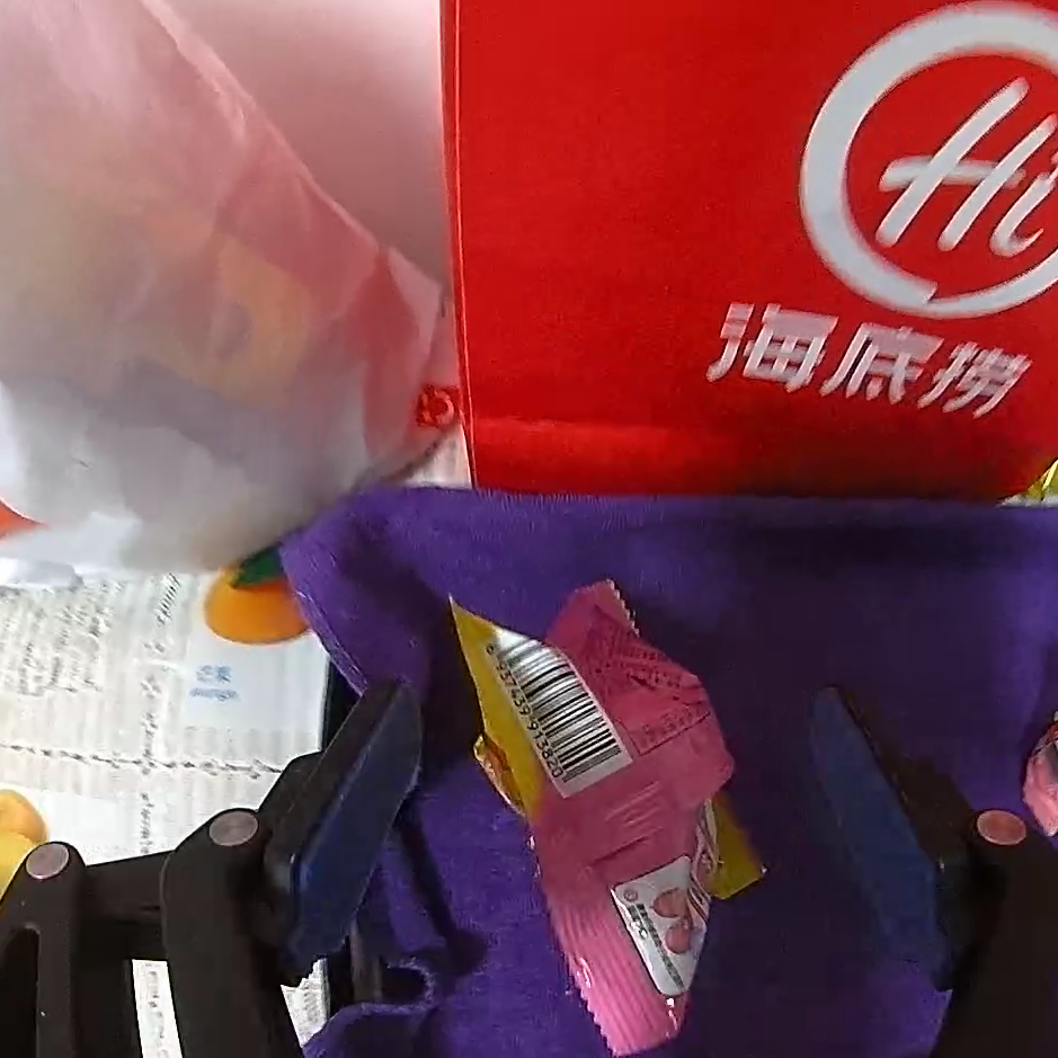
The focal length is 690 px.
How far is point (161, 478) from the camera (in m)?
0.145
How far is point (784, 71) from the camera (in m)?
0.105
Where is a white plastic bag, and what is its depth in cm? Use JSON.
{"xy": [50, 309], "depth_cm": 9.4}
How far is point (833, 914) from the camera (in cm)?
18.1
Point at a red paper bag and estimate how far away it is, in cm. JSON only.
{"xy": [888, 86], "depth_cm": 10.5}
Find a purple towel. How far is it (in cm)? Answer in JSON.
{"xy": [963, 620], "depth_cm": 23.5}
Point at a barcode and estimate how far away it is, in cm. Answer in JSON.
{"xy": [575, 737], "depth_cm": 13.7}
